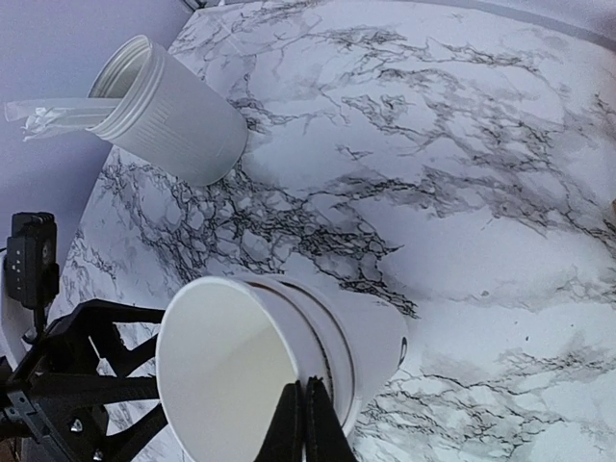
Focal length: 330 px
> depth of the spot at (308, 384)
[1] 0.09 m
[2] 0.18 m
[1] 0.09 m
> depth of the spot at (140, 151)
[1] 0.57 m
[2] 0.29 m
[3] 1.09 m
[2] 0.29 m
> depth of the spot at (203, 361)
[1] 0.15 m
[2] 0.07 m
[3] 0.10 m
[1] 0.15 m
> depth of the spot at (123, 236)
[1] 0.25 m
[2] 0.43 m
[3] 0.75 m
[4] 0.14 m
[2] 0.43 m
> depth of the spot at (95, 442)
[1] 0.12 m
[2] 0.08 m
[1] 0.12 m
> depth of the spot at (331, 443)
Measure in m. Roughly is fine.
0.06 m
